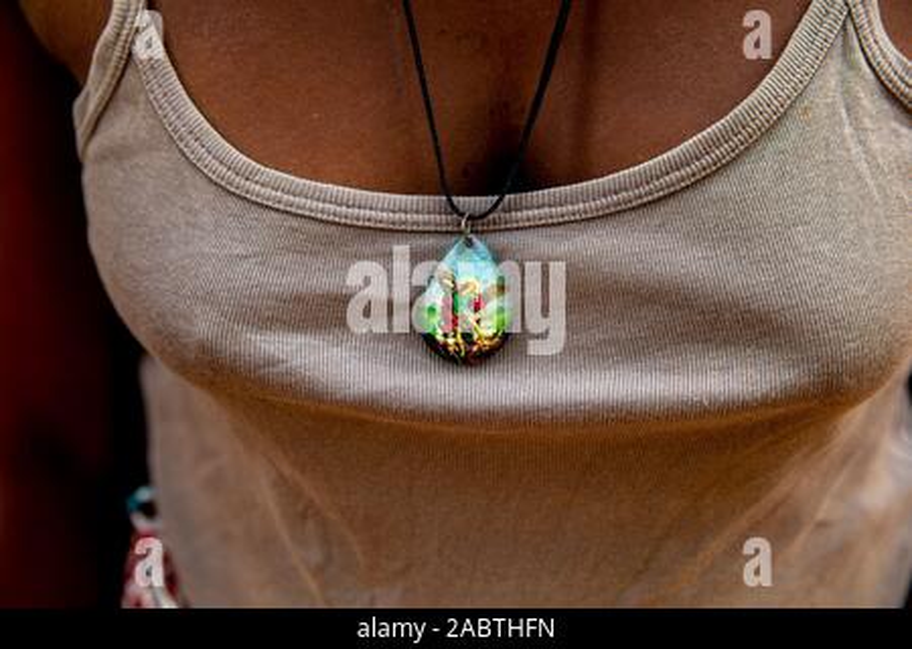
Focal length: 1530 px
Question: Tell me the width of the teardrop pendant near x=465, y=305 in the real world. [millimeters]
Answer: 31 mm.

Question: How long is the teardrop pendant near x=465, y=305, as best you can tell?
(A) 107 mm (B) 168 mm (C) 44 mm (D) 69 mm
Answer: (C)

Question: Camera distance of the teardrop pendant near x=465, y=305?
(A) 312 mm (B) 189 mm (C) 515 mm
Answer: (C)

